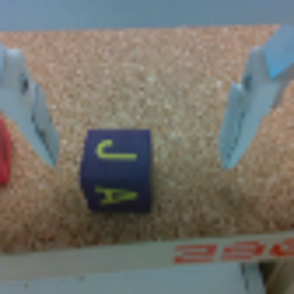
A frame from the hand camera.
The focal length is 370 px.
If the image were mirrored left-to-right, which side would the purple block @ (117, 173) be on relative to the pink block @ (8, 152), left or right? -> left
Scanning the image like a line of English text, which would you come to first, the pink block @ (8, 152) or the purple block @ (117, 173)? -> the pink block
